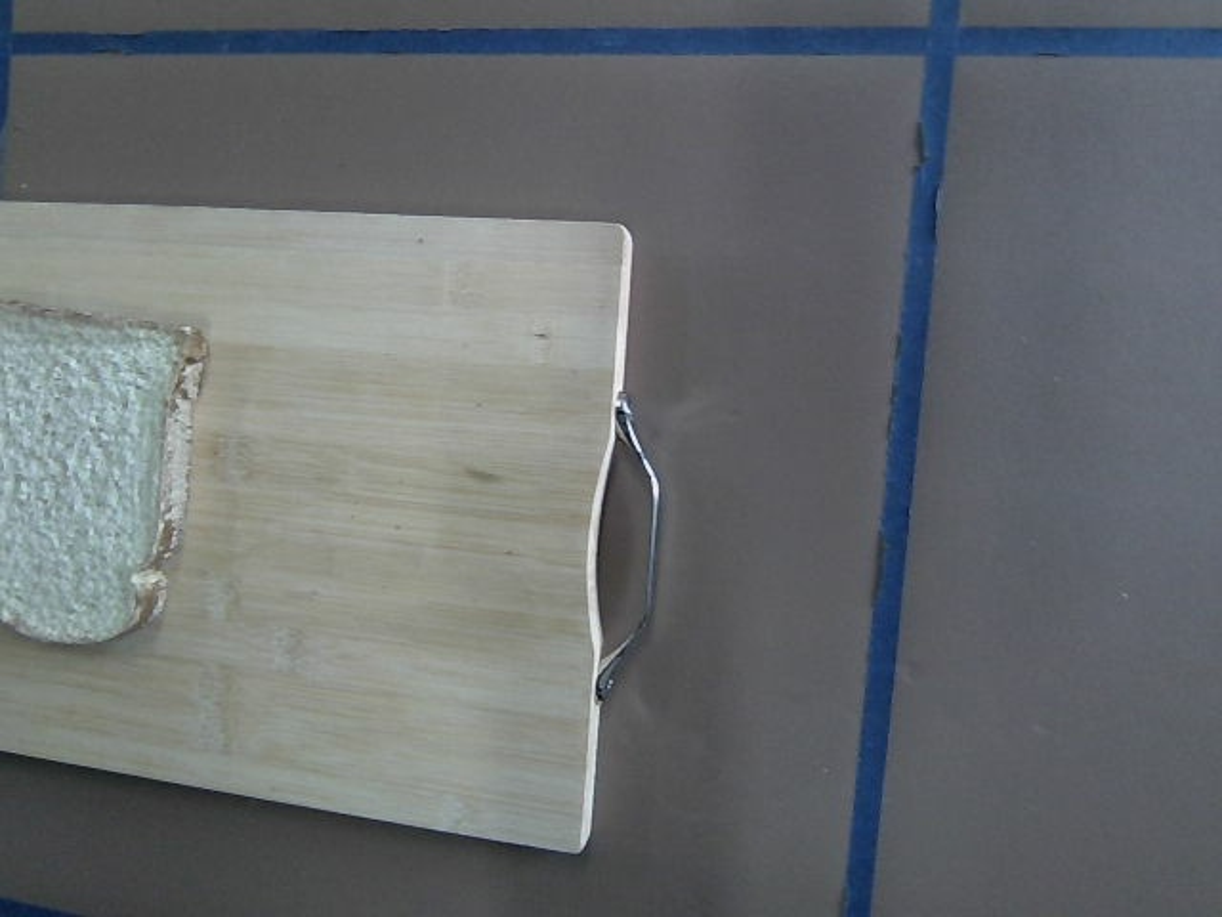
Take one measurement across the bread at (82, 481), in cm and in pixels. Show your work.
Physical size ≈ 13.8 cm
Edges: (61, 642), (105, 317)
Size in pixels = √((105 − 61)² + (642 − 317)²) = 328 px
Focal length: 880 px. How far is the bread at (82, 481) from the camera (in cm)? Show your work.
Depth = focal length × physical size ÷ size in pixels = 880 × 13.8 ÷ 328 = 37.0 cm
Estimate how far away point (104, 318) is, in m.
0.369
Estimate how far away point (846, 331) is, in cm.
33.0
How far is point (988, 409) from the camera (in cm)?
32.2
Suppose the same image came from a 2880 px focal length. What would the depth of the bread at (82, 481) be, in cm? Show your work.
Depth = focal length × physical size ÷ size in pixels = 2880 × 13.8 ÷ 328 = 121.2 cm
